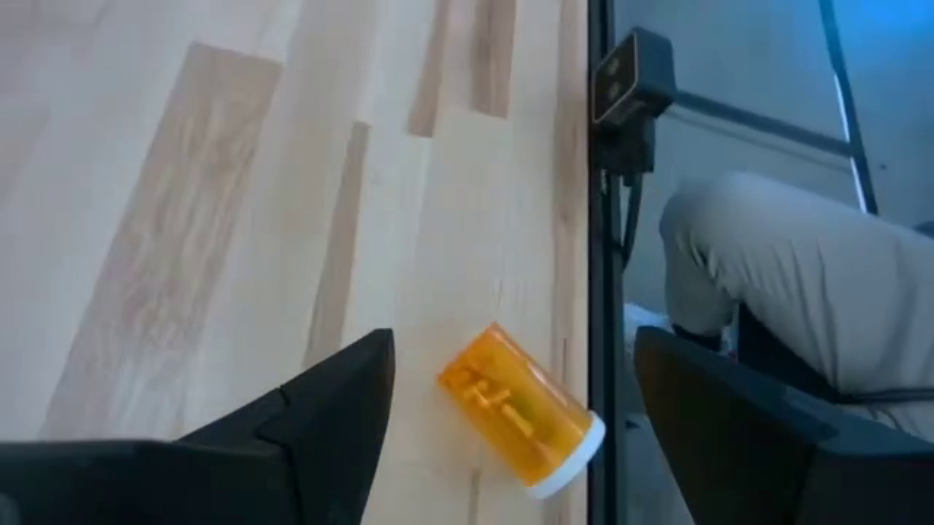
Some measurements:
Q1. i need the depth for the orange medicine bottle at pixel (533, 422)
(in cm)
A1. 19.3

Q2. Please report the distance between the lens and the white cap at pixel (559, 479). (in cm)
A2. 18.6

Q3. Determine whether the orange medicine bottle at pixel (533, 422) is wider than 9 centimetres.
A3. no

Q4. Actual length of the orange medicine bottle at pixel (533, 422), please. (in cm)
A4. 6.8

